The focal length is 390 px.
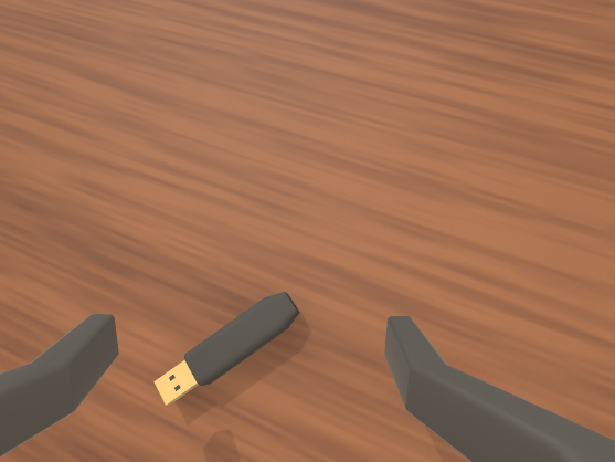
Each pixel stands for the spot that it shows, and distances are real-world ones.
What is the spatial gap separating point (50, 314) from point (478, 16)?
0.192 metres

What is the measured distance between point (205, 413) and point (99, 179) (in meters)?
0.096

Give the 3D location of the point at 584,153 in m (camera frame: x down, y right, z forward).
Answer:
(-0.026, 0.091, 0.130)

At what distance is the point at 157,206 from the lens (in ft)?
0.481

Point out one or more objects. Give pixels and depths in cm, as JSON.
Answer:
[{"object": "plug", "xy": [229, 346], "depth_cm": 11.9}]

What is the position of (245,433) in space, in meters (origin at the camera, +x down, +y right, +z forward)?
(0.063, -0.019, 0.121)

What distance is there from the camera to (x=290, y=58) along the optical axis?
156 millimetres

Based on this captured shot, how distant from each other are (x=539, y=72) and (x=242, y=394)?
149 millimetres

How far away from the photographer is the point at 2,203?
6.15 inches

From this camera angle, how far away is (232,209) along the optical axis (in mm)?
142

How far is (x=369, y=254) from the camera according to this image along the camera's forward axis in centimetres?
13.1

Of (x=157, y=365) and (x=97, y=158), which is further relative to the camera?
(x=97, y=158)

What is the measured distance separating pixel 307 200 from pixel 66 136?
0.341ft

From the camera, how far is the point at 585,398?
0.365ft

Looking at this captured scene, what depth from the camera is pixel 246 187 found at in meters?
0.144

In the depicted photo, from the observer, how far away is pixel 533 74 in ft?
0.460
